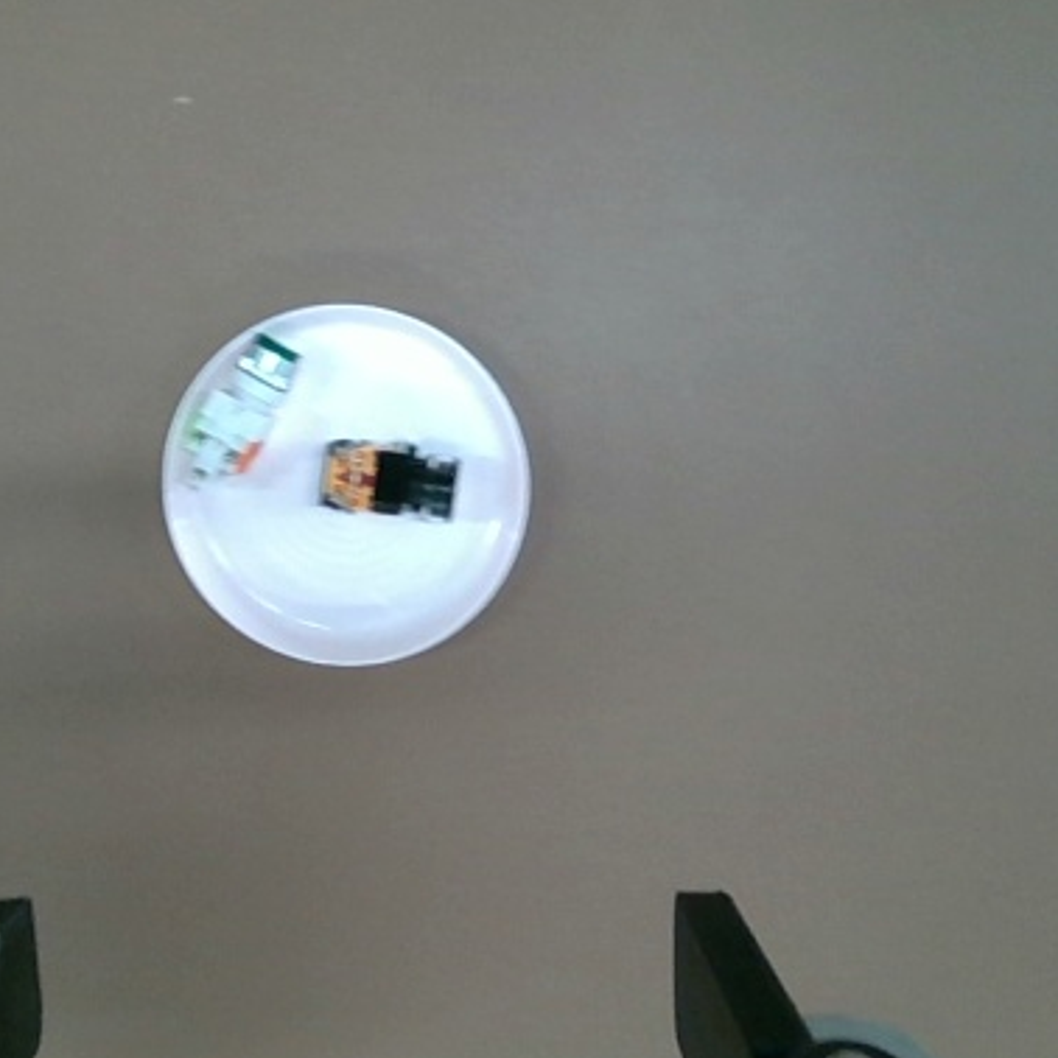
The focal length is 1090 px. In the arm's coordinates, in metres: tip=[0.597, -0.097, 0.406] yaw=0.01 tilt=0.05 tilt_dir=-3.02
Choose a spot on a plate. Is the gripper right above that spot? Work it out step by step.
Plate: pixel (342, 589)
Spot straight below the gripper: (433, 543)
Gap right in the image ~ -0.047 m
Gap up in the image ~ -0.025 m
Image right, in the arm's axes = (cos(yaw), sin(yaw)) = (cos(0.01), sin(0.01)) = (1.000, 0.010)
Image up, in the arm's axes = (-sin(yaw), cos(yaw)) = (-0.010, 1.000)
Move = gap right * image right + gap up * image up = -0.047 * (1.000, 0.010) + (-0.025) * (-0.010, 1.000) = (-0.047, -0.025) m
Goal = tip + move = (0.597, -0.097) + (-0.047, -0.025) = (0.550, -0.122) m
Length of the move = sqrt((-0.047)**2 + (-0.025)**2) = 0.053 m
Lined up (within 0.02 m)? 0.053 >= 0.02, so no
